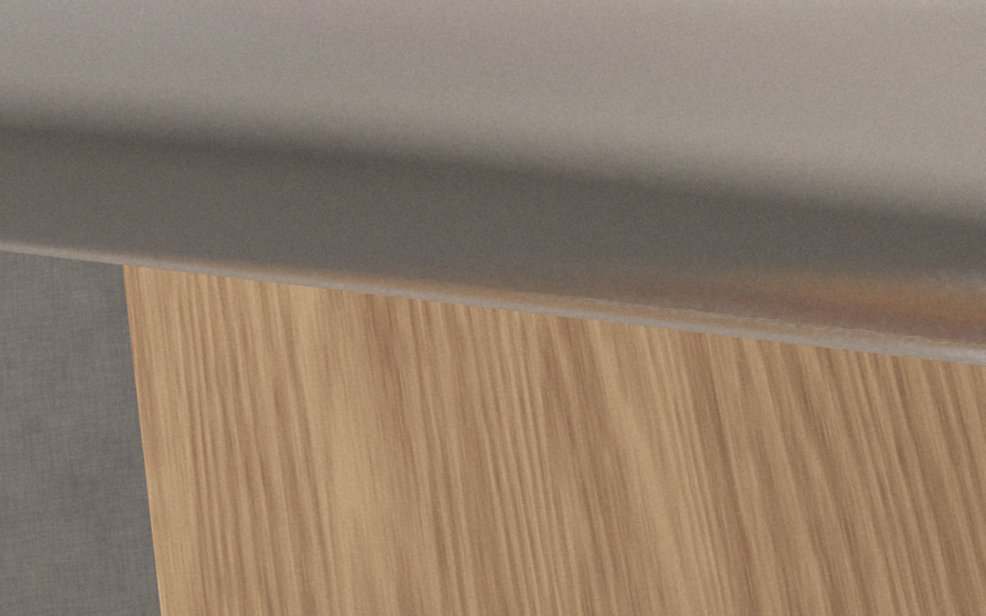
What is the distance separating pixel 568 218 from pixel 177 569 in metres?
0.52

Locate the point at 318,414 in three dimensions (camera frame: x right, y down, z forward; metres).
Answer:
(-0.057, 0.035, 0.713)

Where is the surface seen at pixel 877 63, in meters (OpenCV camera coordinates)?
(0.030, -0.019, 0.171)

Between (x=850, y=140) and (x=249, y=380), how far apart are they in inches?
21.72

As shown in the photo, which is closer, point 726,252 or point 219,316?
point 726,252

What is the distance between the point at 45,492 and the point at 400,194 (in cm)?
138.7

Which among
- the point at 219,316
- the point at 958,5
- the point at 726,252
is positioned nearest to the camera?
the point at 958,5

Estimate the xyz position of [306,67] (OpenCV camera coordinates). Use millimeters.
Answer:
(-16, -21, 188)

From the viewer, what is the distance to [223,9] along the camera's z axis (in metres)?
0.19

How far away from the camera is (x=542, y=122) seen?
0.18 meters

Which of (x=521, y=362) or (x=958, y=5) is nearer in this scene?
(x=958, y=5)

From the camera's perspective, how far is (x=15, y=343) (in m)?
1.57

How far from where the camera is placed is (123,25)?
0.19 metres

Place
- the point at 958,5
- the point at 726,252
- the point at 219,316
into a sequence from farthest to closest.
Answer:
the point at 219,316, the point at 726,252, the point at 958,5

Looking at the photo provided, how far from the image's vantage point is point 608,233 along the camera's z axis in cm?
19.1

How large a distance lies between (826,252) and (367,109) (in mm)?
41

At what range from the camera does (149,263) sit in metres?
0.23

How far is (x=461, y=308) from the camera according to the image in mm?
728

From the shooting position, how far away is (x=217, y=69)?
7.53 inches

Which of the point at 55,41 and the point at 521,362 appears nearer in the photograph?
the point at 55,41

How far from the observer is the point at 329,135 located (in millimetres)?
191

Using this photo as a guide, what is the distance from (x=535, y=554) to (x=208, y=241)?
1.645 ft
